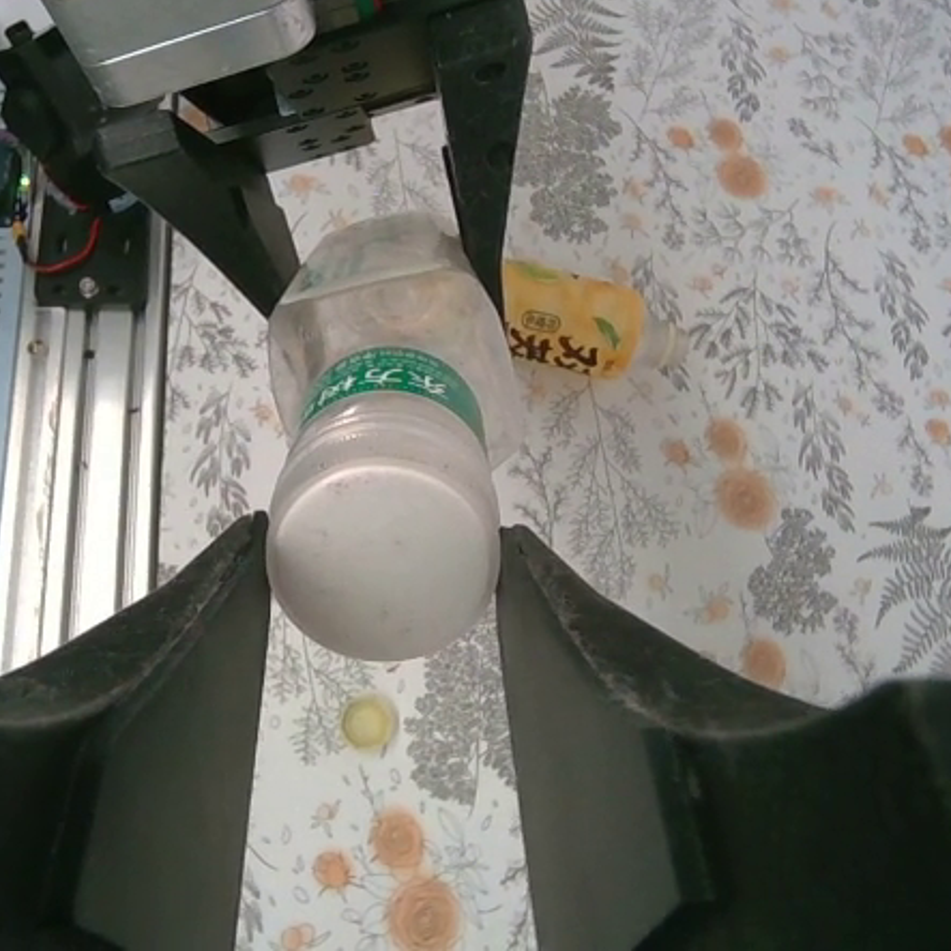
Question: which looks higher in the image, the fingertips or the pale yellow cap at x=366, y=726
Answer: In the image, the fingertips appear higher than the pale yellow cap at x=366, y=726.

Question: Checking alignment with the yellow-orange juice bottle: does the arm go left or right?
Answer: Pretty sure it's right.

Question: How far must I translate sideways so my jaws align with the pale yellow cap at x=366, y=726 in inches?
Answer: For the pale yellow cap at x=366, y=726: 0.6 inches left.

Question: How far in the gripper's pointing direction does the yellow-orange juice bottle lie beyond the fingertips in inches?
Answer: 12.1 inches or so.

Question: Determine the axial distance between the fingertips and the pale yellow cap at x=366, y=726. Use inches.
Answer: 4.0 inches from the fingertips.

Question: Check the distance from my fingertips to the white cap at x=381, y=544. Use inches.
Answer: That's about 0.5 inches.

